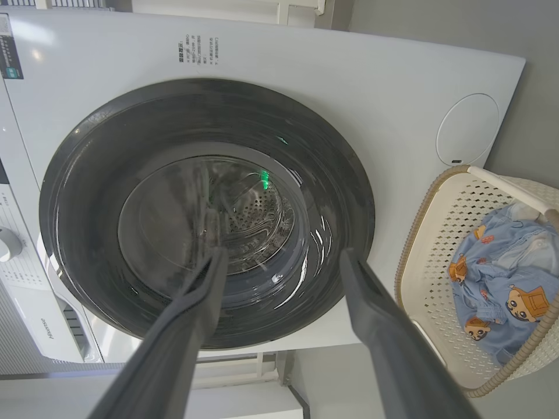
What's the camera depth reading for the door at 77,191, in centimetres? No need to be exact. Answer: Roughly 35 cm.
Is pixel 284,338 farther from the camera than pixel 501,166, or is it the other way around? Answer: Pixel 284,338.
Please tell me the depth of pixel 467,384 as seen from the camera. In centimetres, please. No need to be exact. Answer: Roughly 38 cm.
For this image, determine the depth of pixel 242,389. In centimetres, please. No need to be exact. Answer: Roughly 174 cm.
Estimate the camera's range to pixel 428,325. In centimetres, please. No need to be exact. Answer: Roughly 48 cm.
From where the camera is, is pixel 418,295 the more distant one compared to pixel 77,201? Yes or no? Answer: Yes.
